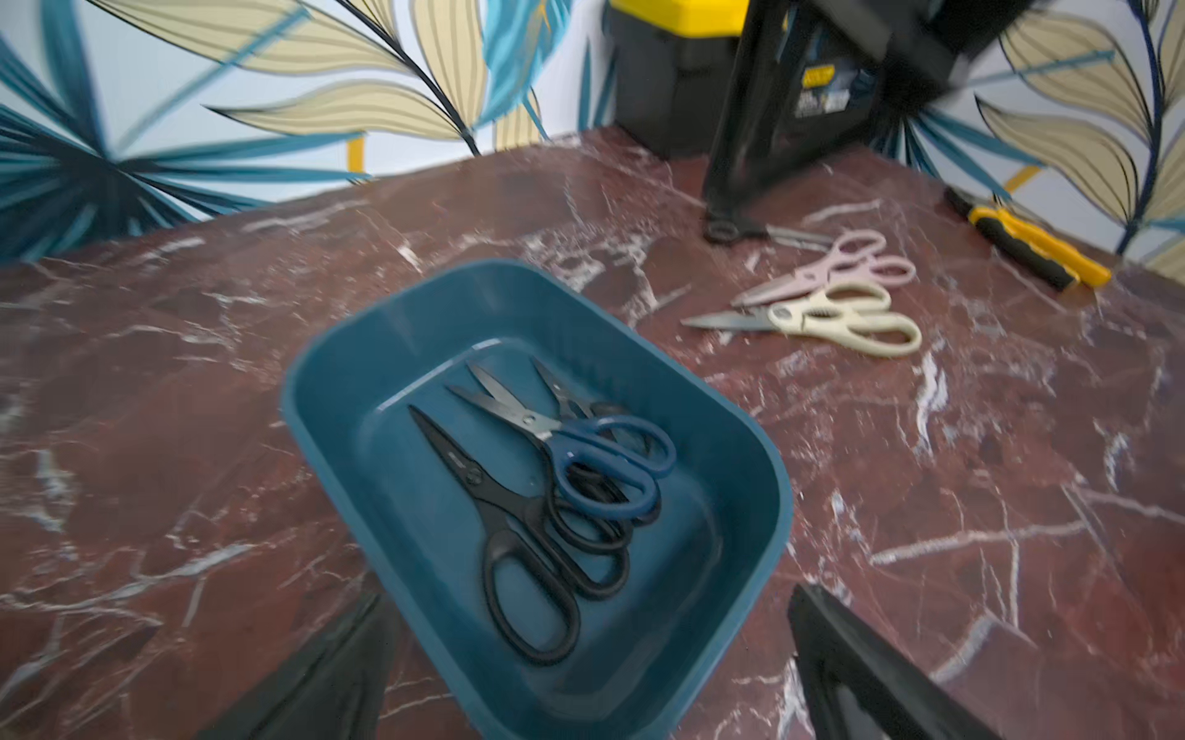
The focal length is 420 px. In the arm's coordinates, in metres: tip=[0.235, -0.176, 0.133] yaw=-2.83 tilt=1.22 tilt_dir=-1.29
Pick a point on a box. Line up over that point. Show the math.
Box: pixel (347, 409)
Going straight down, the gripper lands at: (574, 687)
Offset right in the picture ~ -0.143 m
Offset up in the picture ~ 0.129 m
Picture right, in the arm's axes = (cos(yaw), sin(yaw)) = (cos(-2.83), sin(-2.83)) = (-0.952, -0.307)
Picture up, in the arm's axes = (-sin(yaw), cos(yaw)) = (0.307, -0.952)
Move = offset right * picture right + offset up * picture up = -0.143 * (-0.952, -0.307) + 0.129 * (0.307, -0.952) = (0.176, -0.079) m
Target = tip + move = (0.235, -0.176) + (0.176, -0.079) = (0.411, -0.255) m
Distance to move = sqrt(0.176**2 + (-0.079)**2) = 0.193 m
Lined up to begin with (within 0.02 m)? 0.193 >= 0.02, so no
